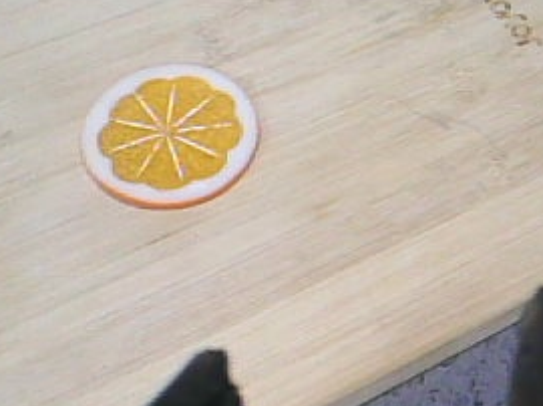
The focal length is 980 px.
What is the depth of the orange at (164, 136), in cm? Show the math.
Physical size ~ 5.6 cm
Opposite edges: (83, 136), (256, 136)
Size in pixels = 256 - 83 = 173 px
Distance = focal length * physical size / size in pixels = 980 * 5.6 / 173 = 31.7 cm
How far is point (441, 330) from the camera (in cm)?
29.7
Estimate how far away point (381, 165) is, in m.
0.328
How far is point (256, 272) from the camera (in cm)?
30.4
